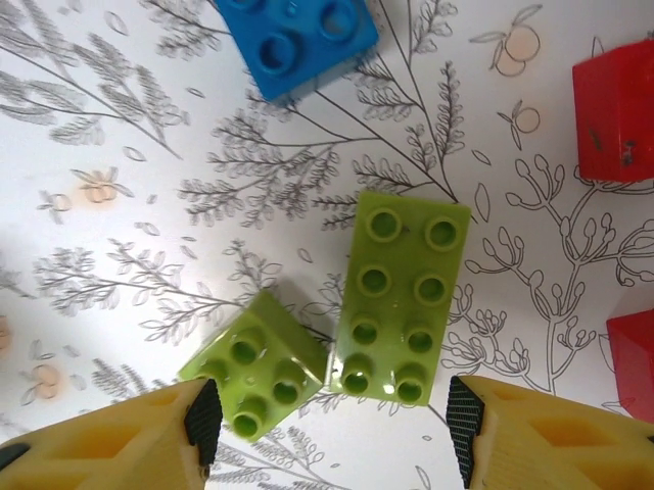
- alignment move for the red brick seen at (618, 107)? Use a full sentence.
- To line the gripper up with the red brick seen at (618, 107), it should move 6.7 cm right and 6.2 cm up.
- alignment move for the blue brick seen at (297, 35)? Use a full sentence.
- To line the gripper up with the blue brick seen at (297, 35), it should move 0.9 cm left and 7.7 cm up.
- alignment move for the oblong green brick seen at (404, 296)? Use a full sentence.
- To line the gripper up with the oblong green brick seen at (404, 296), it should move 2.0 cm right and 1.0 cm up.
- How far forward, along the gripper's axis, is the small green brick seen at (250, 373) from the tips of the jaws? Use a full sentence.
- The forward offset of the small green brick seen at (250, 373) from the gripper's fingertips along the gripper's pointing direction is 1.7 cm.
- Measure the sideways offset of the small green brick seen at (250, 373) from the jaws. Use a full sentence.
- The lateral offset of the small green brick seen at (250, 373) from the gripper fingertips is 2.3 cm left.
